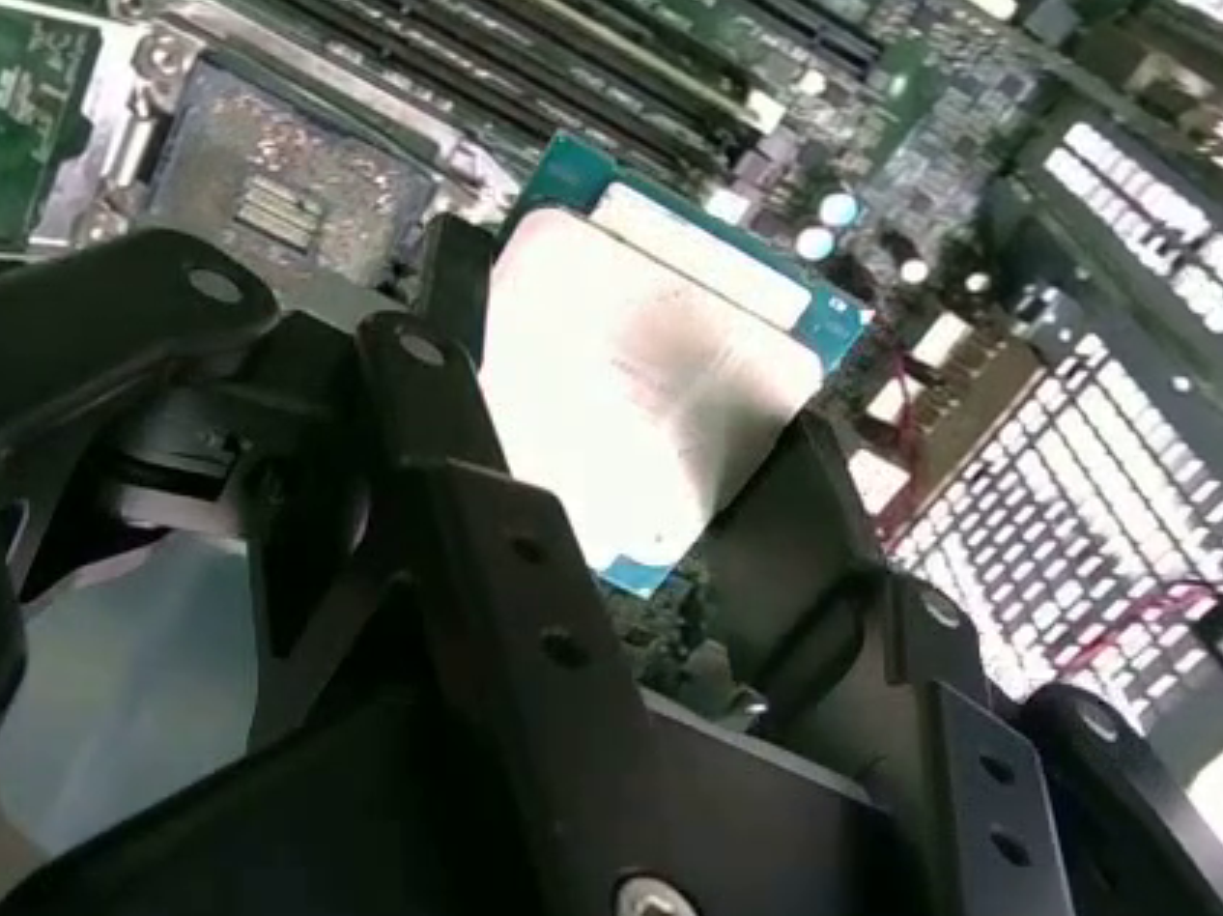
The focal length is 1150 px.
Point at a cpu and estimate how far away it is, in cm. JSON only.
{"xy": [659, 378], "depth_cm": 14.8}
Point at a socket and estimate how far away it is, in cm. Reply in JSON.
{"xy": [291, 189], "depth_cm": 26.9}
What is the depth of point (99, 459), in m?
0.10
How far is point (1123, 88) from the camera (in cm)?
21.3
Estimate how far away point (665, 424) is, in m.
0.15
